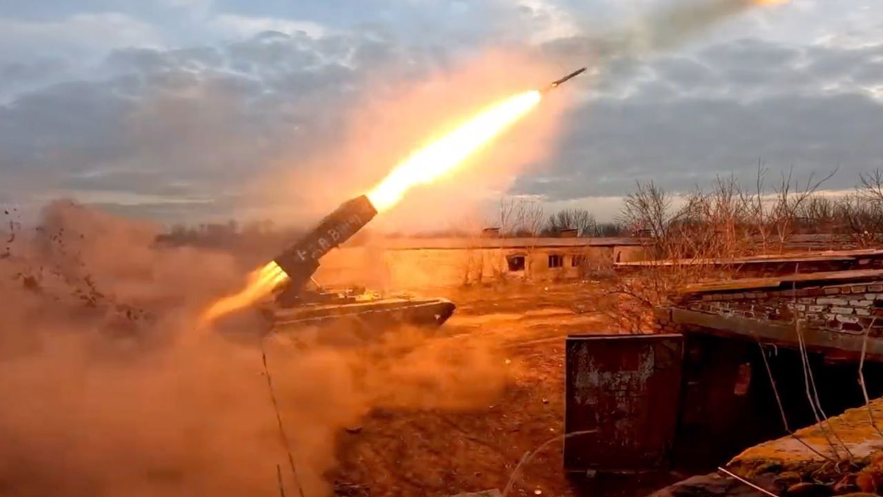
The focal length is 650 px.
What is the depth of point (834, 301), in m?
7.547
